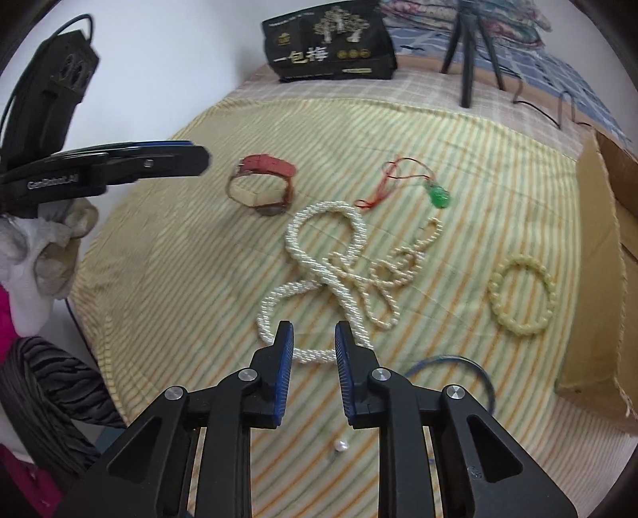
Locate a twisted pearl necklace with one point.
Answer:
(319,275)

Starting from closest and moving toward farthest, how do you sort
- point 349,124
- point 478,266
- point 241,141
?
point 478,266
point 349,124
point 241,141

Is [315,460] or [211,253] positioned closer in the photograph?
[315,460]

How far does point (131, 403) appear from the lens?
0.165 meters

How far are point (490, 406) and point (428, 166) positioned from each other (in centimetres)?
19.5

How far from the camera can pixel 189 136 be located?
0.366 metres

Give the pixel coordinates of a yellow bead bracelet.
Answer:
(522,295)

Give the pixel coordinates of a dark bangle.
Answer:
(451, 367)

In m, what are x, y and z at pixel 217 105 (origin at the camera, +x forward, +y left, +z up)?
(0.384, 0.191, 0.315)

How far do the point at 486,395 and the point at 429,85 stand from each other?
391mm

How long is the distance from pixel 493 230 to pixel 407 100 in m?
0.218

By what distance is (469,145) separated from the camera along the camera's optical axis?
189 millimetres

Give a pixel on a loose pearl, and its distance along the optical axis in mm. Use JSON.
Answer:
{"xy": [341, 445], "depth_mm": 114}

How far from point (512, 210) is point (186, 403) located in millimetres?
238

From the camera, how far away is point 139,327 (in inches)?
8.05

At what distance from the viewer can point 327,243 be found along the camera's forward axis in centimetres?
18.3

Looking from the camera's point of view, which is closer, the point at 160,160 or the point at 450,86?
the point at 160,160

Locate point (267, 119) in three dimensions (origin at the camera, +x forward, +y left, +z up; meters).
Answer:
(0.307, 0.068, 0.211)

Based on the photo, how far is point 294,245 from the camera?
188mm

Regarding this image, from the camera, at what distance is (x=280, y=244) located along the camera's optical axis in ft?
0.647

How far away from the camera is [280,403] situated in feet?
0.225

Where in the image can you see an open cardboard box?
[610, 279]

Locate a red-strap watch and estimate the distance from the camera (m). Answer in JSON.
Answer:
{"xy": [263, 187], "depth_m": 0.235}
